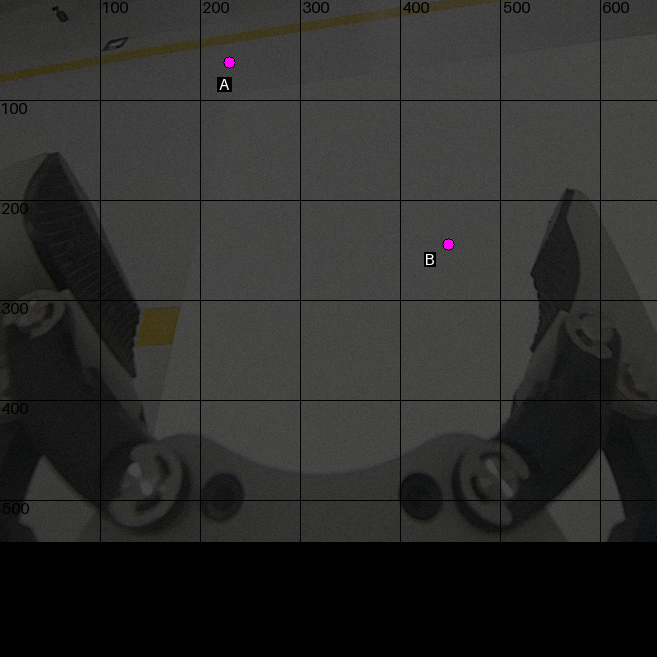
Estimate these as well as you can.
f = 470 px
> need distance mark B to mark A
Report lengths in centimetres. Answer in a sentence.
The distance from mark B to mark A is 189.9 centimeters.
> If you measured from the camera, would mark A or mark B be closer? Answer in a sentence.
Between mark B and mark A, the nearer to the camera turns out to be mark B.
